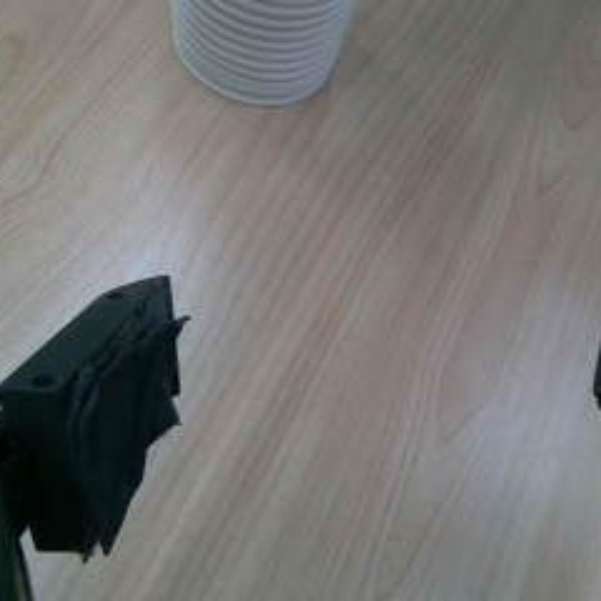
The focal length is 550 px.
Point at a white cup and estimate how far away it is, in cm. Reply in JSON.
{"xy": [256, 46], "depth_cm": 20.1}
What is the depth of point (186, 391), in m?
0.187
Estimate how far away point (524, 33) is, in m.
0.287
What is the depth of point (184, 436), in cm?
18.2
